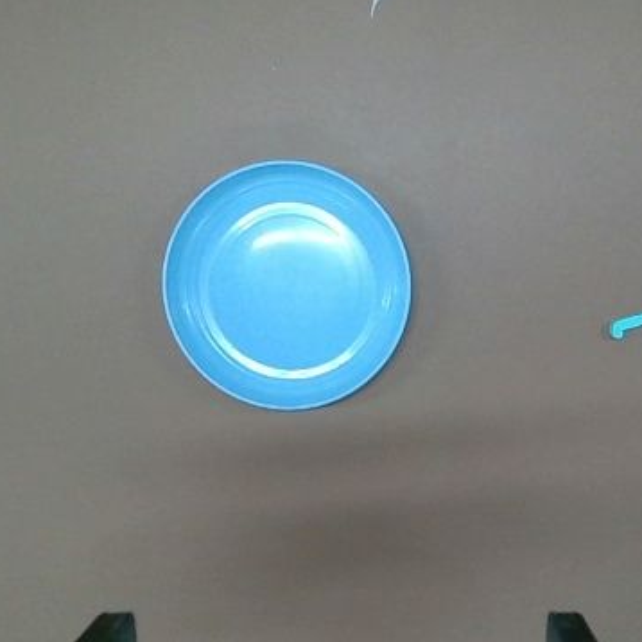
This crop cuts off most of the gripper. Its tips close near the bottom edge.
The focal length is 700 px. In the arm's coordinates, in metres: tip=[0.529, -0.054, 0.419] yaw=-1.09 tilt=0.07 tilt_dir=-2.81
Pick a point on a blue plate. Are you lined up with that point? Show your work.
Blue plate: pixel (286, 287)
Going straight down, the gripper lands at: (380, 361)
Offset right in the picture ≈ -0.077 m
Offset up in the picture ≈ 0.060 m
Picture right, in the arm's axes = (cos(yaw), sin(yaw)) = (cos(-1.09), sin(-1.09)) = (0.462, -0.887)
Picture up, in the arm's axes = (-sin(yaw), cos(yaw)) = (0.887, 0.462)
Move = offset right × picture right + offset up × picture up = -0.077 × (0.462, -0.887) + 0.060 × (0.887, 0.462) = (0.018, 0.096) m
New position = tip + move = (0.529, -0.054) + (0.018, 0.096) = (0.547, 0.042) m
Distance to move = √(0.018² + 0.096²) = 0.098 m
Lined up (within 0.02 m)? 0.098 ≥ 0.02, so no
